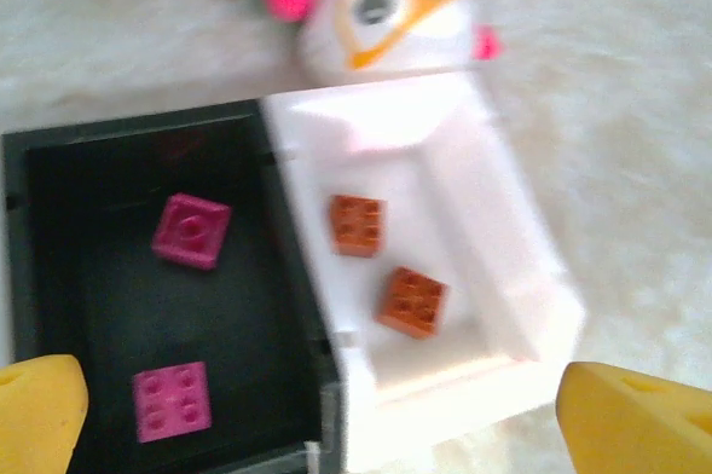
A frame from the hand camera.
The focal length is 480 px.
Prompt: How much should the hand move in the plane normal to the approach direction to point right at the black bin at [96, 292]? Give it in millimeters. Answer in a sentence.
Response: Move the gripper 123 mm left and 82 mm down.

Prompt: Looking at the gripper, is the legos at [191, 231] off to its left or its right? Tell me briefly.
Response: Left, no doubt.

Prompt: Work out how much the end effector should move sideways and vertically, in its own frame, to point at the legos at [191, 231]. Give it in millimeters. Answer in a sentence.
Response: Aligning the claw with the legos at [191, 231] in the gripper frame takes 72 mm left and 54 mm down.

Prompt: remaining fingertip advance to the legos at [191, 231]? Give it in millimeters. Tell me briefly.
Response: About 162 mm along the axis.

